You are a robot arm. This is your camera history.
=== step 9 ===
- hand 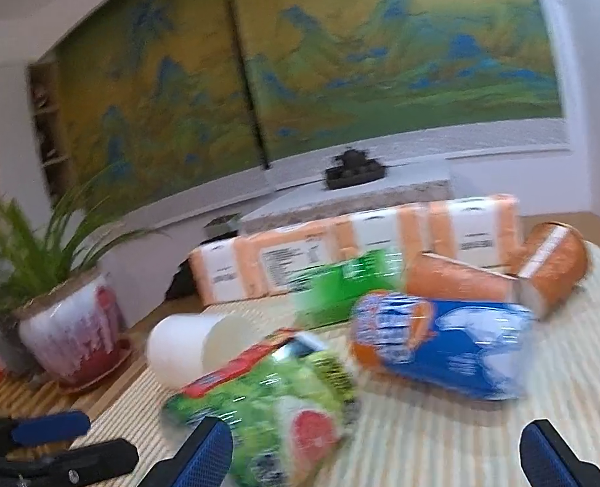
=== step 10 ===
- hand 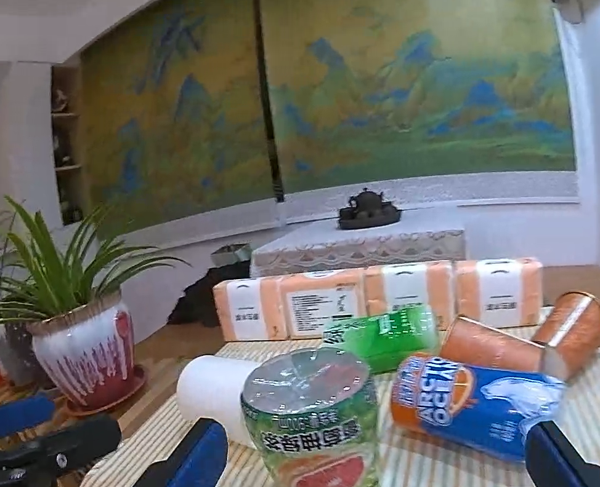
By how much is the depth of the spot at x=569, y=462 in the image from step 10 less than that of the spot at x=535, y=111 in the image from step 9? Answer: 139 centimeters
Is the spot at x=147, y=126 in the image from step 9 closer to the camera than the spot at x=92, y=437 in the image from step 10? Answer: no
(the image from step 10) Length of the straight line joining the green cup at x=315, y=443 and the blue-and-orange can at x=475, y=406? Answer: approx. 11 centimeters
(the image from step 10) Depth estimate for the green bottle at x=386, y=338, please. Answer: approx. 36 centimeters
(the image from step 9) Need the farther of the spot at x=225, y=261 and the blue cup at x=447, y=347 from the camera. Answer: the spot at x=225, y=261
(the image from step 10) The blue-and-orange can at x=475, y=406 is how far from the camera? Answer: approx. 22 centimeters
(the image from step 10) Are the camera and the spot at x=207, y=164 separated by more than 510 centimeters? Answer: no
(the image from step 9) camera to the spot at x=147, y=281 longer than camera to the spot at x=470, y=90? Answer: yes
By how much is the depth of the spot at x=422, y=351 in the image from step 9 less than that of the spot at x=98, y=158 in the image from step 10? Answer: 215 centimeters
